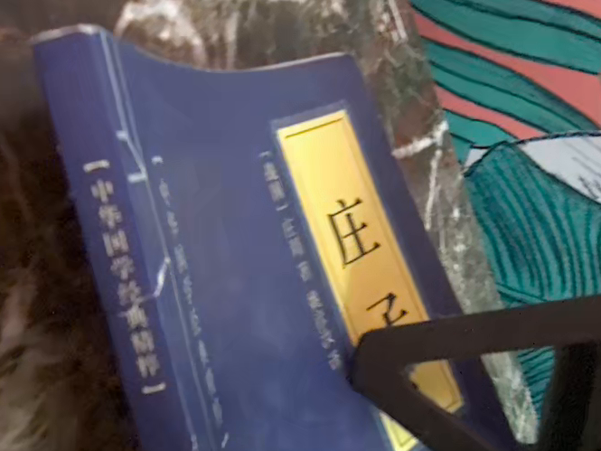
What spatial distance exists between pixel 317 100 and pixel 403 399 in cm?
7.9

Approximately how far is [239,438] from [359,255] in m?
0.066

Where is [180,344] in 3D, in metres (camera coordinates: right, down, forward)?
(-0.021, 0.020, 0.104)

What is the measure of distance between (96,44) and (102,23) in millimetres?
35

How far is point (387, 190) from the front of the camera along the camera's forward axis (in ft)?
0.603

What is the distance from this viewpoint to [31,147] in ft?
0.372

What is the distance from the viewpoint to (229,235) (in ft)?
0.425

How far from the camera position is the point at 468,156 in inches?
17.64

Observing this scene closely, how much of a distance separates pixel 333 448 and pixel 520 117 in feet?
1.122

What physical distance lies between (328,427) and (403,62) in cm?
21.4

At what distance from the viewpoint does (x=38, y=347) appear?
0.103 m

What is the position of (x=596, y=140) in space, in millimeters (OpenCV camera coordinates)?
(194, -51, 410)

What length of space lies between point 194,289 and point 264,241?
28 mm

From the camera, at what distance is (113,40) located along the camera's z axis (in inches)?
4.30

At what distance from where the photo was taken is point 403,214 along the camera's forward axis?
0.186 metres

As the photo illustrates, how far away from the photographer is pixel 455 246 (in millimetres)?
323

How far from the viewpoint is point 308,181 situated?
0.158 m

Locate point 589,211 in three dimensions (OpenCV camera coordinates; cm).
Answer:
(20.0, -0.7, 42.8)
